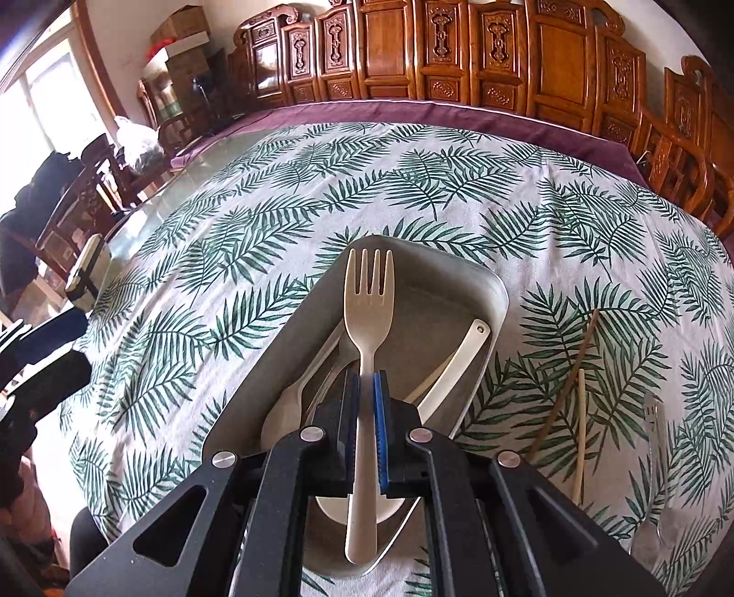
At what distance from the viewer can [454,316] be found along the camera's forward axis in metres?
0.215

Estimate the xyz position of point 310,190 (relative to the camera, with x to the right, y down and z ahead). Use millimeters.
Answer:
(-76, -167, 366)

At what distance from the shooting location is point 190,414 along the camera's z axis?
0.681 feet

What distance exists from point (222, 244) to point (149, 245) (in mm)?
215

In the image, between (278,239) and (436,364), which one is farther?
(278,239)

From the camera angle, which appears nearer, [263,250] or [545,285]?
[545,285]

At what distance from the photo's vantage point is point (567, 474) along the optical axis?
0.134m

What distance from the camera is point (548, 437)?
153 mm

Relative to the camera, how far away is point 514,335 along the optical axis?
0.202 metres

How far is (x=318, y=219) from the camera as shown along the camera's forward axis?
32.1cm

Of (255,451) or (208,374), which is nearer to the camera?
(255,451)

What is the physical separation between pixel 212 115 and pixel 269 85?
364 millimetres

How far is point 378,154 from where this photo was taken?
1.305 ft

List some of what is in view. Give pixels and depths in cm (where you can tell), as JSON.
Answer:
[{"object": "fern-print tablecloth", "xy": [275, 220], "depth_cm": 33.8}, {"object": "dark chopstick", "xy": [569, 382], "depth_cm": 17.1}, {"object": "pale chopstick", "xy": [582, 431], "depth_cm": 14.6}, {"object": "clear plastic fork", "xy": [653, 413]}, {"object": "cream plastic fork", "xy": [367, 348], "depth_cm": 13.4}, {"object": "white spoon", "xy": [452, 367], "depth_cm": 17.5}]

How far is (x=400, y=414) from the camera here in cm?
9.2

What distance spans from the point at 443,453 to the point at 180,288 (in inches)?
14.01

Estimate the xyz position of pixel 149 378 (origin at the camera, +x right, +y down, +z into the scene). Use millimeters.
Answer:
(-236, 75, 237)

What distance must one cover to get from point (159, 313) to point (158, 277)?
0.087m
